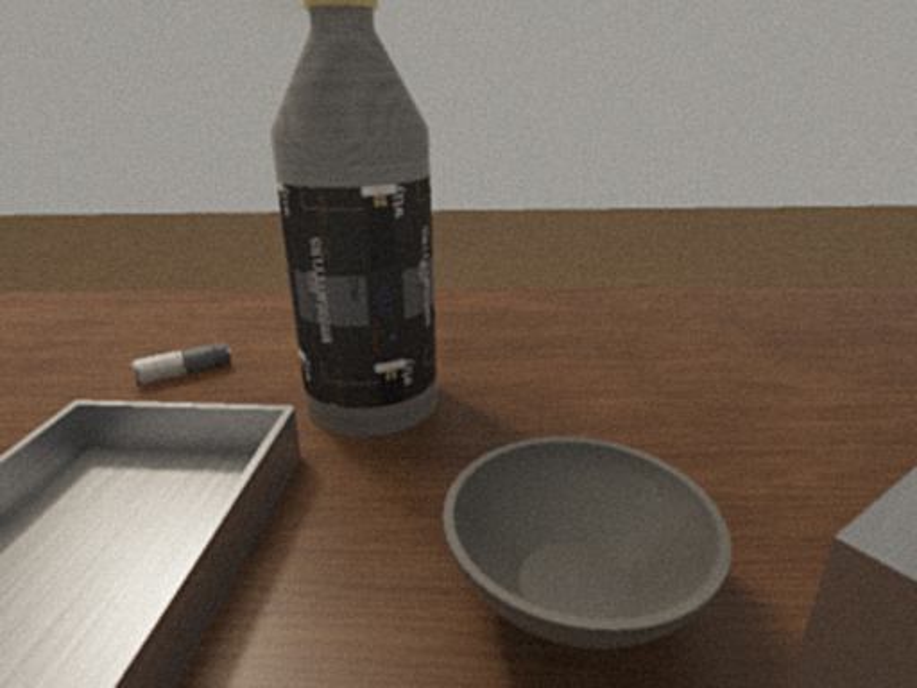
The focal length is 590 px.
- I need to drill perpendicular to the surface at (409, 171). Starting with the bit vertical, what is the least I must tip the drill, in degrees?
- 90°
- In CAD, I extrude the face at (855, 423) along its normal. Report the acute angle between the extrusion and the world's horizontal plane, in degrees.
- 90°
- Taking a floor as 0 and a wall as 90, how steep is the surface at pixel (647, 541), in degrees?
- 45°
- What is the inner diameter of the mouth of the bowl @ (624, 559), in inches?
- 3 inches
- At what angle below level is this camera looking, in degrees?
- 24°
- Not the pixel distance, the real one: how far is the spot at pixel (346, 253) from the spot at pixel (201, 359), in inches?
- 6 inches
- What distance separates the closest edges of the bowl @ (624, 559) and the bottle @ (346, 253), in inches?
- 3 inches
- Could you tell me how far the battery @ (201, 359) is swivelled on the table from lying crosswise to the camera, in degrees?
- 31°
